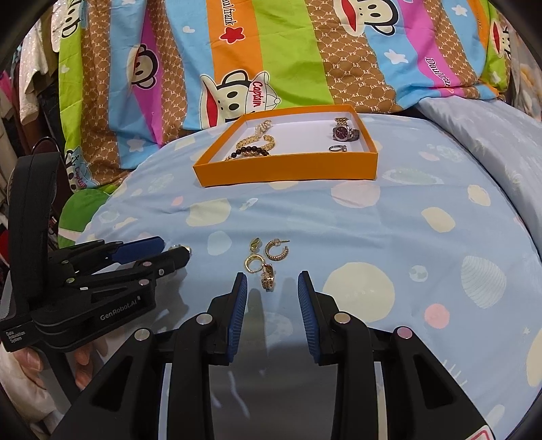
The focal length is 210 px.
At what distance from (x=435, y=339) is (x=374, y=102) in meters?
0.45

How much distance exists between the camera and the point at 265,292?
14.1cm

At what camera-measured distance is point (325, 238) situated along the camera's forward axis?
0.528ft

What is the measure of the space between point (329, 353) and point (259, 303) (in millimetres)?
79

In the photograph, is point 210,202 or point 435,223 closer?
point 435,223

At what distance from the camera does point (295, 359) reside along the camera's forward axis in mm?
105

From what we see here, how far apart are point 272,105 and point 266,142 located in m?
0.21

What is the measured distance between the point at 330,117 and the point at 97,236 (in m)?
0.45

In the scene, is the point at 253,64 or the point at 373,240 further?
the point at 253,64

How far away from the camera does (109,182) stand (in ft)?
1.69

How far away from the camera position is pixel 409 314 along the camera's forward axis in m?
0.10

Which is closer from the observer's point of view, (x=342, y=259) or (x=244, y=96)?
(x=342, y=259)

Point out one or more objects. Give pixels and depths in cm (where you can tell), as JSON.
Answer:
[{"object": "striped cartoon-monkey duvet", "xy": [288, 51], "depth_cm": 38.7}, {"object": "ring", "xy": [337, 148]}, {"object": "watch", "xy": [344, 133], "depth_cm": 26.6}, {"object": "orange box", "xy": [288, 168], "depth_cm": 21.3}, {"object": "gold hoop earring", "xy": [268, 276]}]

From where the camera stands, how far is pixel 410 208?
6.32 inches

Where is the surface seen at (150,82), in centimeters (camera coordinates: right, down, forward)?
(-41.9, -50.3, 50.4)

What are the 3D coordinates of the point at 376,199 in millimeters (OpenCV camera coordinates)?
(97, -26, 178)

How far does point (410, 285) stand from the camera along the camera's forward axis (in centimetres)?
11.5

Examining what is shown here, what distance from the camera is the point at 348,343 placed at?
0.06 meters
